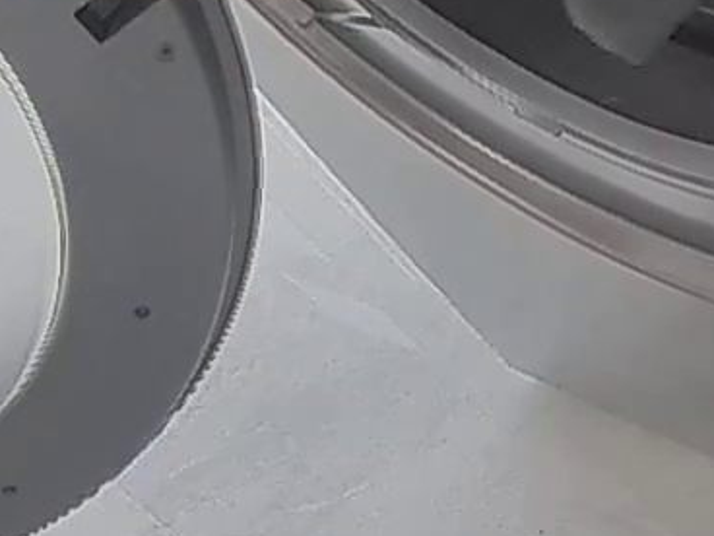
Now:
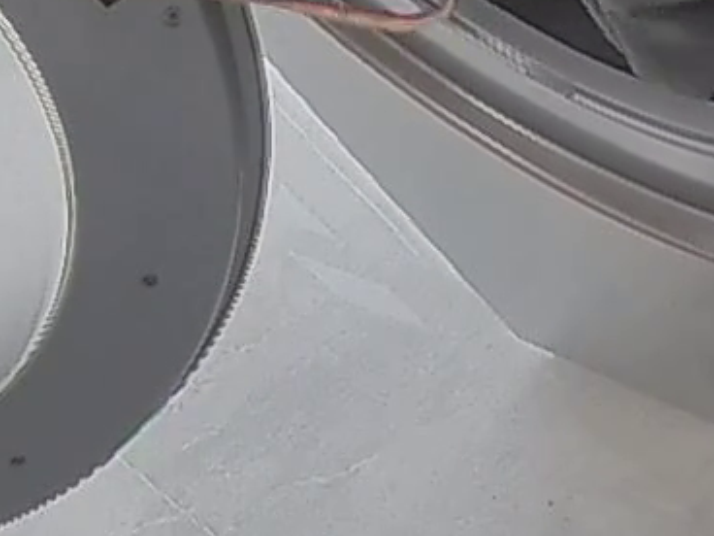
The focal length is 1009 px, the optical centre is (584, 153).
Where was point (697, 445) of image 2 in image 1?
[688, 474]
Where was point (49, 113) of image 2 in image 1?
[42, 145]
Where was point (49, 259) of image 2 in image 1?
[41, 289]
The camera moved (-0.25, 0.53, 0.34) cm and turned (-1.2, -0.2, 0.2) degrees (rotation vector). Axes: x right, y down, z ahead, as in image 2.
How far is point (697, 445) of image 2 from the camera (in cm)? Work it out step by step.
Match in image 1: (688, 474)
Lens distortion: too large to triangulate
Depth ≈ 60.6 cm
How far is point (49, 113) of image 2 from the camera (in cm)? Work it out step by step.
Match in image 1: (42, 145)
Lens distortion: too large to triangulate
Depth ≈ 36.2 cm
